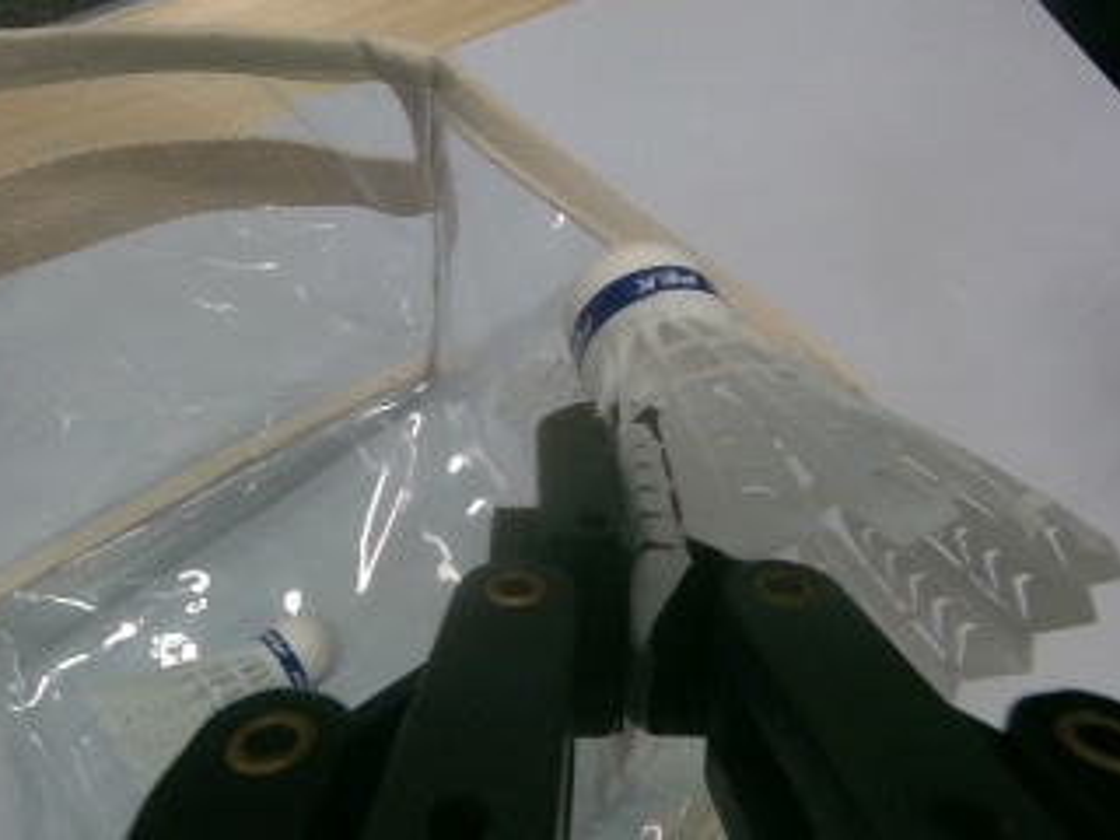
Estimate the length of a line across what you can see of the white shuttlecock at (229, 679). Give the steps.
Actual span: about 8.7 cm
Edges: (113, 737), (326, 631)
Span in pixels = sqrt((326 - 113)^2 + (737 - 631)^2) = 238 px
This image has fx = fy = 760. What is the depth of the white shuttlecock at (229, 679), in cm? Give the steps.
Distance from the camera = focal length * actual span / span in pixels = 760 * 8.7 / 238 = 27.8 cm
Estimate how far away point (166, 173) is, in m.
0.18
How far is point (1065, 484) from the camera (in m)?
0.41
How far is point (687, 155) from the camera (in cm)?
41.7
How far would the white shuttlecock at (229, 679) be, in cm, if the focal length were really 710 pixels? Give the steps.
Distance from the camera = focal length * actual span / span in pixels = 710 * 8.7 / 238 = 26.0 cm
